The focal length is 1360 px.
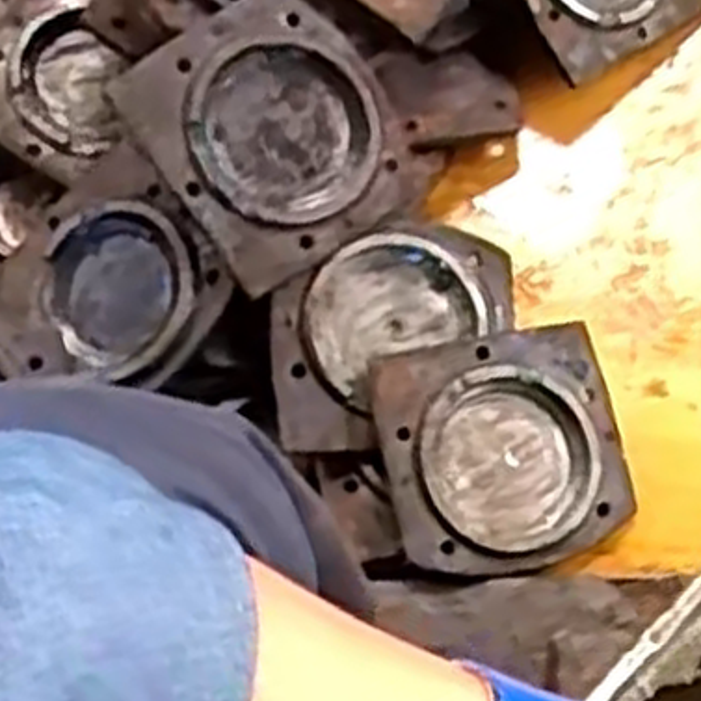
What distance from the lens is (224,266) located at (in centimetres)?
82.9

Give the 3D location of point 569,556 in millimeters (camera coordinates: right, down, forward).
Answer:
(132, 125, 808)

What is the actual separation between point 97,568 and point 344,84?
0.606 metres

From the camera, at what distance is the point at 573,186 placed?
93.8 cm

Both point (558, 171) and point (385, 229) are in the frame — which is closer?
point (385, 229)

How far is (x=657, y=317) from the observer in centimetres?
90.3

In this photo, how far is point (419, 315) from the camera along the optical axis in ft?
2.779

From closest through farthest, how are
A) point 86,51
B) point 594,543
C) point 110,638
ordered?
1. point 110,638
2. point 594,543
3. point 86,51

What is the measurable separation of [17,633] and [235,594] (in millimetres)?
50

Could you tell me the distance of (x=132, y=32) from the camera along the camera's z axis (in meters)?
0.895

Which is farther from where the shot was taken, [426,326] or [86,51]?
[86,51]

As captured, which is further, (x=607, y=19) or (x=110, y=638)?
(x=607, y=19)

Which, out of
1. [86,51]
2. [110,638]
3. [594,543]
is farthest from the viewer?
[86,51]

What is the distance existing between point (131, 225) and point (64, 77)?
0.136 meters

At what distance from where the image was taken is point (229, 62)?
840 millimetres

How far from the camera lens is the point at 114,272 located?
87.7cm

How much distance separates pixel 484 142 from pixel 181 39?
22.5cm

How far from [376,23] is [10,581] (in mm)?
697

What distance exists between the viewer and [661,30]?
3.216ft

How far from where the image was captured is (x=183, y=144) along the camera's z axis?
32.51 inches

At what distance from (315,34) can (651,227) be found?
0.260 m

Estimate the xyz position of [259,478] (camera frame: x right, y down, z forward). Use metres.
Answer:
(-0.025, 0.036, 0.379)

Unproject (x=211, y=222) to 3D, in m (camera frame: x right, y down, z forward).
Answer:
(-0.081, -0.075, 0.827)
